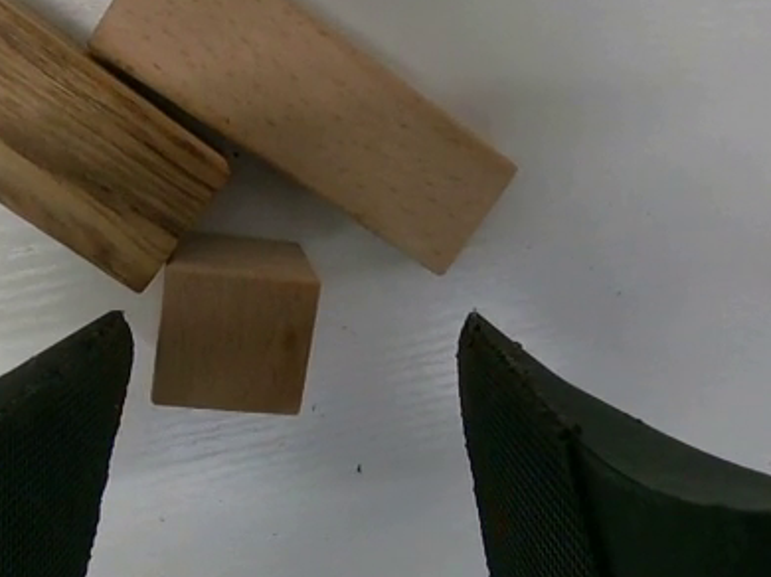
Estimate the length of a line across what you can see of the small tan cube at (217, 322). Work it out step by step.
Actual size ≈ 2.9 cm
Opposite edges: (162, 317), (311, 332)
Apparent size = √((311 - 162)² + (332 - 317)²) = 150 px
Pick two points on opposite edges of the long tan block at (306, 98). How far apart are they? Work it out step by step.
Actual size ≈ 2.9 cm
Opposite edges: (267, 160), (343, 40)
Apparent size = √((343 - 267)² + (160 - 40)²) = 142 px
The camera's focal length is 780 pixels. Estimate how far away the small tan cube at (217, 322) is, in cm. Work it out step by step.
Distance from the camera = focal length × actual size / apparent size = 780 × 2.9 / 150 = 15.1 cm
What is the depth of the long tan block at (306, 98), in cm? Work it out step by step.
Distance from the camera = focal length × actual size / apparent size = 780 × 2.9 / 142 = 15.9 cm
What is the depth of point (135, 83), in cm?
15.6
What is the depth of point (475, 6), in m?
0.173
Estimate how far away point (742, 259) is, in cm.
20.0
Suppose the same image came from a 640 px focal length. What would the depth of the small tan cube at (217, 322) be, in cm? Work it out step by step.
Distance from the camera = focal length × actual size / apparent size = 640 × 2.9 / 150 = 12.4 cm
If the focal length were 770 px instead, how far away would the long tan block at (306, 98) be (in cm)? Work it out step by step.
Distance from the camera = focal length × actual size / apparent size = 770 × 2.9 / 142 = 15.7 cm
